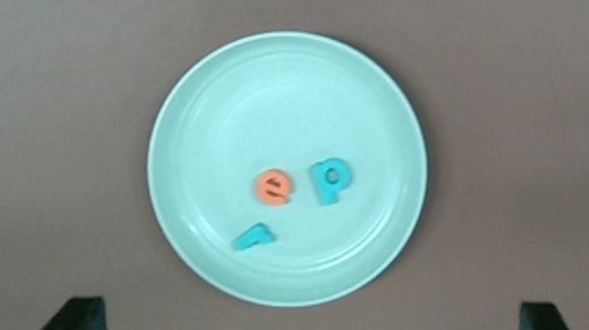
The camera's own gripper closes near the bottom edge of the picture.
Project the fingertip-to-blue plate located at x=285, y=117 vector onto the approach axis: how long is it? Give it in metres. Just the number. -> 0.357
For alignment with the blue plate located at x=285, y=117, would you move the gripper left or right? -> left
